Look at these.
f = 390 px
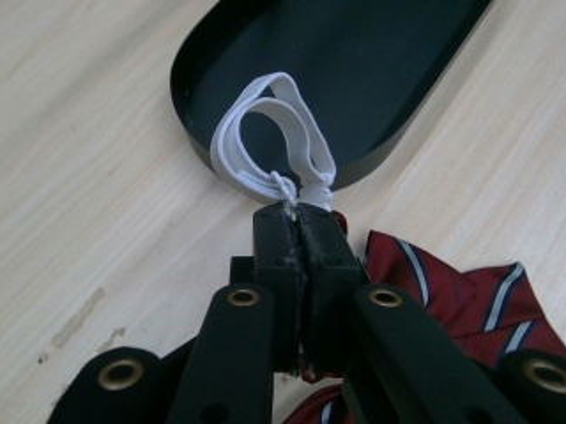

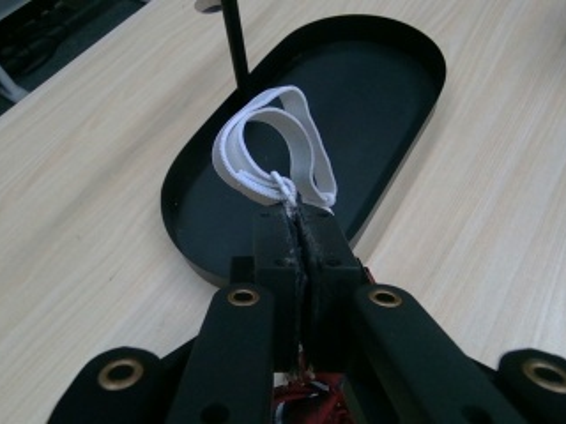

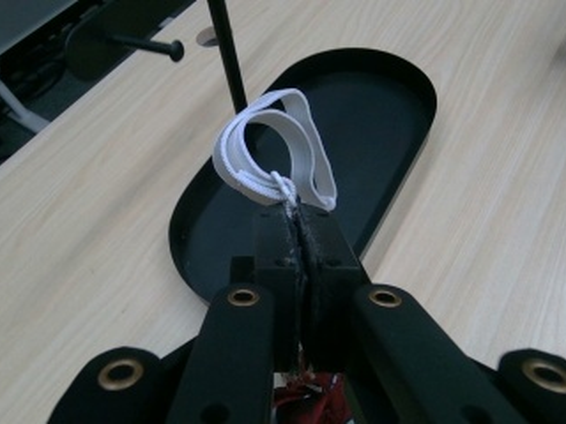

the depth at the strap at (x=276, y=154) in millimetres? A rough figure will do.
roughly 368 mm

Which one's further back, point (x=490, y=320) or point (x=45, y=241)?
point (x=45, y=241)

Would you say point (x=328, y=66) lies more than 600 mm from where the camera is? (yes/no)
no

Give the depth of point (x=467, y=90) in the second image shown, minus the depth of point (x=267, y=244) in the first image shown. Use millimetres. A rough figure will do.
271 mm

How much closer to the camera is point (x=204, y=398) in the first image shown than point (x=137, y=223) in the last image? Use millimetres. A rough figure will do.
297 mm

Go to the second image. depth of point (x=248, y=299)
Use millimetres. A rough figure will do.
roughly 73 mm

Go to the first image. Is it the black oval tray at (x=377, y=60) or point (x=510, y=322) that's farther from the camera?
the black oval tray at (x=377, y=60)

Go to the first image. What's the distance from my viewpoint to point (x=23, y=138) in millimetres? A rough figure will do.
roughly 264 mm

